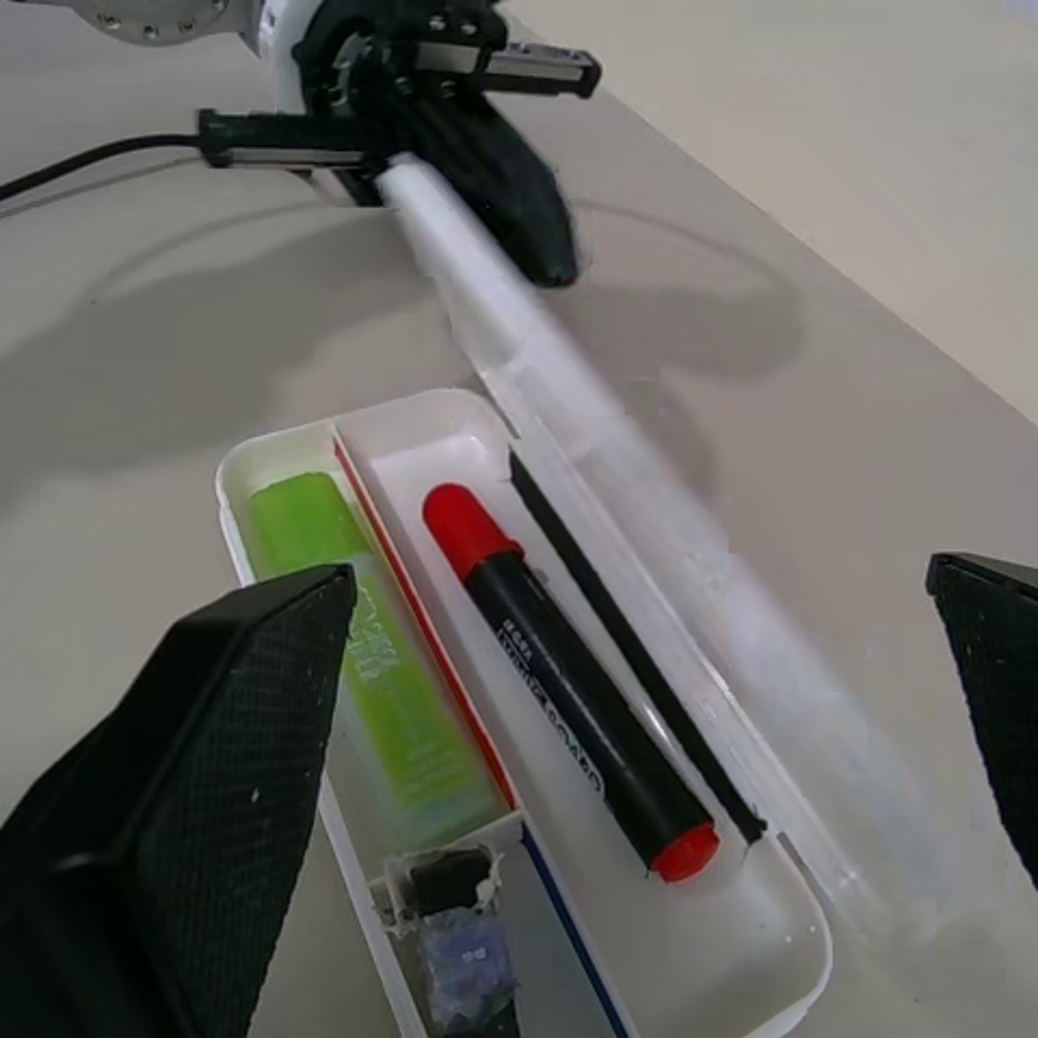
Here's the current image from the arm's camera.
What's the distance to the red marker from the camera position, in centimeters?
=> ~21.1 cm
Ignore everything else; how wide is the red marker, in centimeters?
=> ~1.7 cm
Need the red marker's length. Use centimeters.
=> ~12.6 cm
